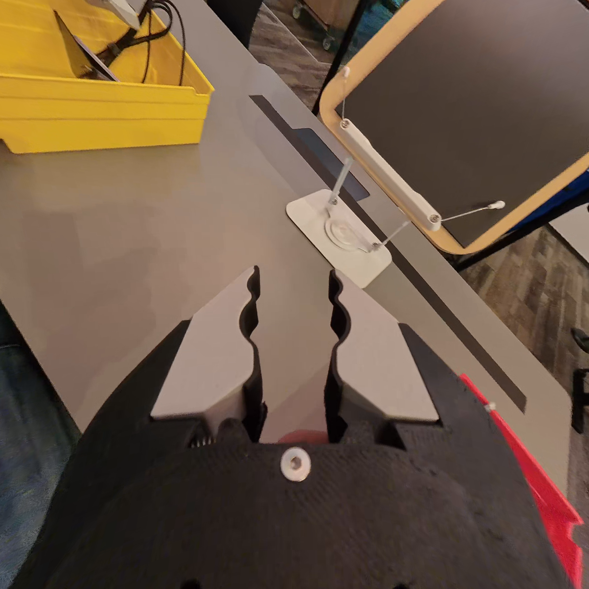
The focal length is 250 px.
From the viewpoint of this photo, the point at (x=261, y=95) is 655 mm away.
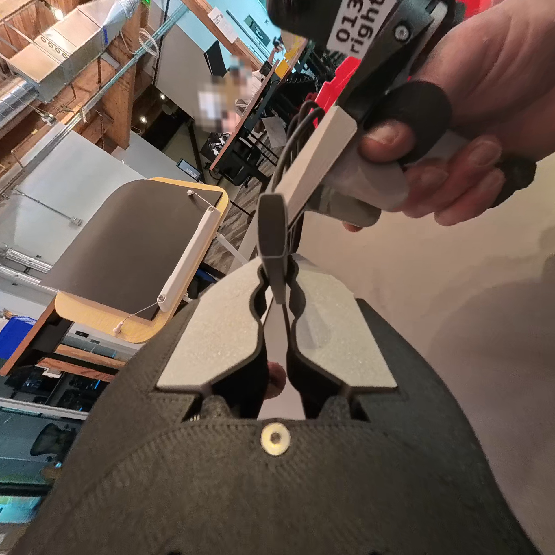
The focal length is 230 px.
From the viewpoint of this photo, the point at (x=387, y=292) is 265 mm away.
